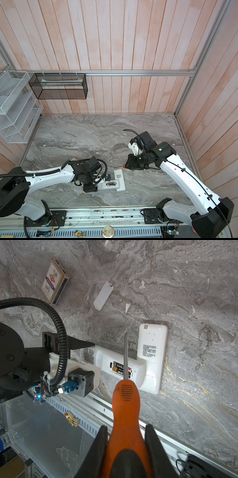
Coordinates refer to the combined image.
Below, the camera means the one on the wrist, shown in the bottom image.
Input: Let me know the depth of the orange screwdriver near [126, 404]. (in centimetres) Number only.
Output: 9.4
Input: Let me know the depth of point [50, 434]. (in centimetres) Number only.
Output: 53.3
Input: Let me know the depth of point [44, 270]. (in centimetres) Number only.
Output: 38.3
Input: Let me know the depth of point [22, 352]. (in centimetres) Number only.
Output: 15.5
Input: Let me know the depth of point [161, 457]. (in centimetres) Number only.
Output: 6.5
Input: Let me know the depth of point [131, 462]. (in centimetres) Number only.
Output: 6.5
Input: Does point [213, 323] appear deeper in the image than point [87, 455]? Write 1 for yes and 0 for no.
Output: 1
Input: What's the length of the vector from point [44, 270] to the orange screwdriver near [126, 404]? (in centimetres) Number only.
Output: 44.8
